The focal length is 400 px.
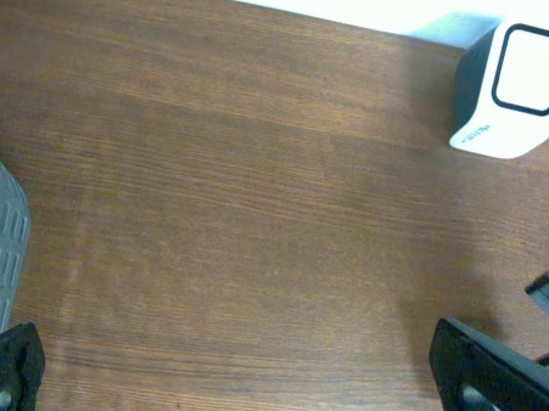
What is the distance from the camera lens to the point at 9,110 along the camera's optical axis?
14.94 inches

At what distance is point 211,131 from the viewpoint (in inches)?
16.57

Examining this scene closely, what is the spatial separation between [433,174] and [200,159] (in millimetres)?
265

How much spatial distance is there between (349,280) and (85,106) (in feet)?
1.08

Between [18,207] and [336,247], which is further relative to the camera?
[336,247]

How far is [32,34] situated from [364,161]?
15.36 inches

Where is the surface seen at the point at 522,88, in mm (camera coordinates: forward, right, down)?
(428, 255, -121)

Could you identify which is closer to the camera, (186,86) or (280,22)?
(186,86)

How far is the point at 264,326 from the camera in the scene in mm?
385

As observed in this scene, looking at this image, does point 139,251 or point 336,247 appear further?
point 336,247

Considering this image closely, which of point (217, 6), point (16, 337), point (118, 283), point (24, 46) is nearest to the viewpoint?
point (16, 337)

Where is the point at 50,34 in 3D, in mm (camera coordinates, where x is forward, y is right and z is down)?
(408, -244, -187)

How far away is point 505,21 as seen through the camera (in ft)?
1.39

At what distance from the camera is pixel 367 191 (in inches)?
17.46

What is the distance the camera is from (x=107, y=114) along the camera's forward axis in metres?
0.40

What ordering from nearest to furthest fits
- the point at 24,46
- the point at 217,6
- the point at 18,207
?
the point at 18,207 < the point at 24,46 < the point at 217,6

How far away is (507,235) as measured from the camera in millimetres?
468

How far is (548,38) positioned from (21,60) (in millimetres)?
551

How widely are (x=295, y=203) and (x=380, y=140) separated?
12.9 centimetres

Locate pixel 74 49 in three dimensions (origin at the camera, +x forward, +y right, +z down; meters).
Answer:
(0.410, -0.217, -0.171)

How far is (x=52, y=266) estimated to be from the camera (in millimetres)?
355

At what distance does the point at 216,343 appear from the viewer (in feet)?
1.22

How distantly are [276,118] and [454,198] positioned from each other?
221mm
